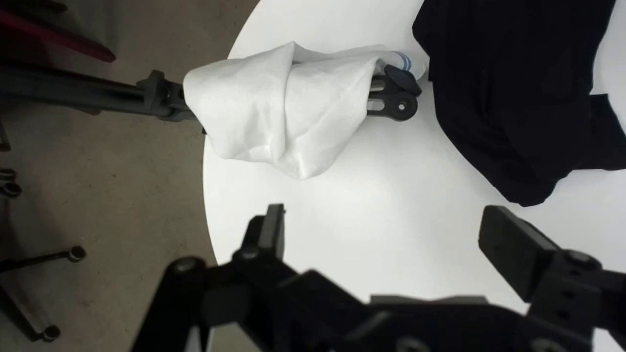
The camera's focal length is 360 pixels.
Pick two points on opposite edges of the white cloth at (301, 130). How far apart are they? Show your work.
Physical span ≈ 13.0 cm
Opposite edges: (300, 179), (305, 49)
Span in pixels = √((305 - 300)² + (179 - 49)²) = 130 px
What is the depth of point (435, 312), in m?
0.093
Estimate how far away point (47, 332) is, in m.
1.538
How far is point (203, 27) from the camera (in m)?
1.426
